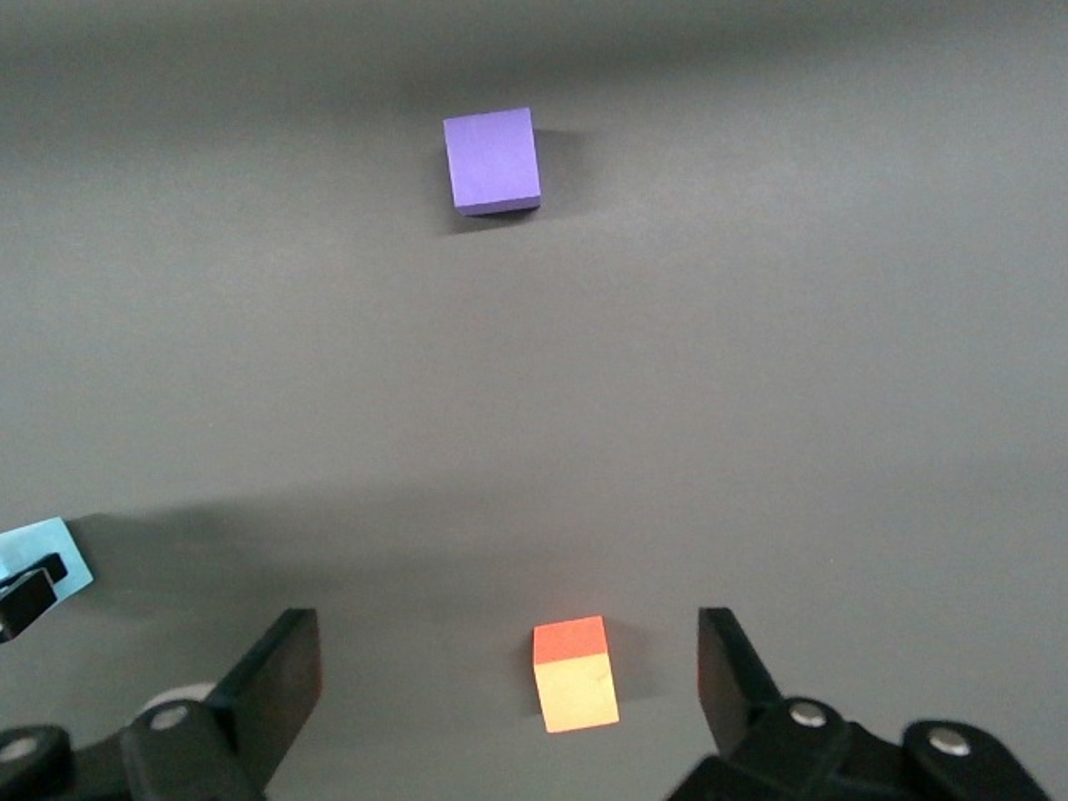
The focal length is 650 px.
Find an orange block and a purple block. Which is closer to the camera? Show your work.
Orange block: at (576, 676), depth ≈ 51.7 cm
Purple block: at (493, 162), depth ≈ 45.4 cm
Comparison: 45.4 < 51.7
Answer: purple block
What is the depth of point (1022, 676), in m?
0.58
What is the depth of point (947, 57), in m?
0.49
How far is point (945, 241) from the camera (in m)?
0.51
